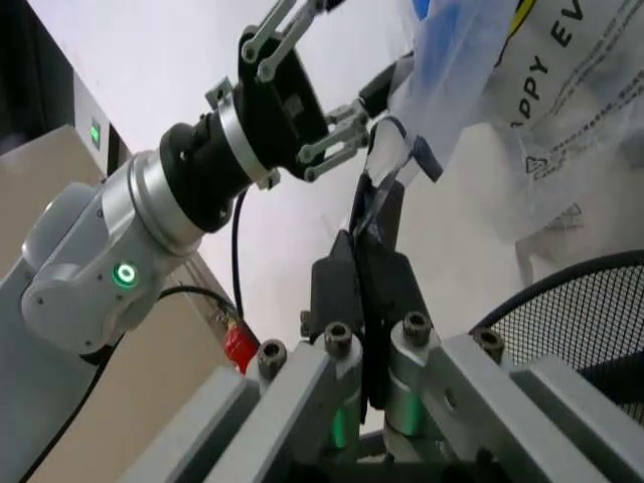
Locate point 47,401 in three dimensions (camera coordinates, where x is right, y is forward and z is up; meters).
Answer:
(-0.249, 0.297, -0.109)

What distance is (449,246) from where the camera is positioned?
0.50m

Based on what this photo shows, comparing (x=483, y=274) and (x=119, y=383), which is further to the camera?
(x=119, y=383)

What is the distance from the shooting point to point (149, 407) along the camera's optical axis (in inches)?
74.89

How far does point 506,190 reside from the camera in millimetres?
419

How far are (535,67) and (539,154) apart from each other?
0.09 metres

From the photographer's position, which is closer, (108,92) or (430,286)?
(430,286)

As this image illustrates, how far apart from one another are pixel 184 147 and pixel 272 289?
1.870 ft

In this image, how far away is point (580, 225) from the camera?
38.4cm

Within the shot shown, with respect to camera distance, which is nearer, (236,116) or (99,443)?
(236,116)

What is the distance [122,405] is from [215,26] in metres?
1.84

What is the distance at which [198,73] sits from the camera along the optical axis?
0.65 meters

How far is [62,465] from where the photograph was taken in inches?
63.58

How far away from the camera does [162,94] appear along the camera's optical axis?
740mm

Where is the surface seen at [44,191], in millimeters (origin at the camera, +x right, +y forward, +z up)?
(-1712, 2022, 246)

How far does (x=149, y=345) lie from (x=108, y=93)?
1.48m

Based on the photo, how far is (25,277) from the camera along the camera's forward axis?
27.5cm
